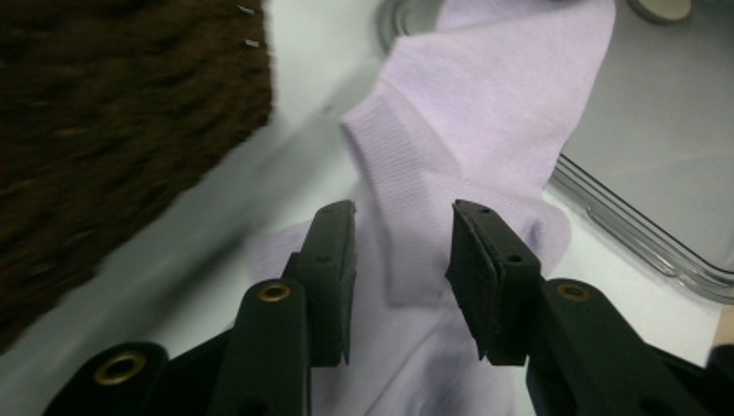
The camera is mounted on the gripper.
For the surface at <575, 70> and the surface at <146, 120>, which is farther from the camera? That's the surface at <575, 70>.
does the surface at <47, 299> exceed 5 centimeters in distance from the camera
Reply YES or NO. YES
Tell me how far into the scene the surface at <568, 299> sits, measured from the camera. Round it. The depth is 6 centimeters.
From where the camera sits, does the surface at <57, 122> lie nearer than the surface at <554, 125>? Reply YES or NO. YES
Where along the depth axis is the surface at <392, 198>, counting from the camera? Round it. 10 centimeters from the camera.
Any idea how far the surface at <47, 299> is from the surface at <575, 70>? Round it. It's about 18 centimeters.
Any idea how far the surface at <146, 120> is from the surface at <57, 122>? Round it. Estimated: 2 centimeters.
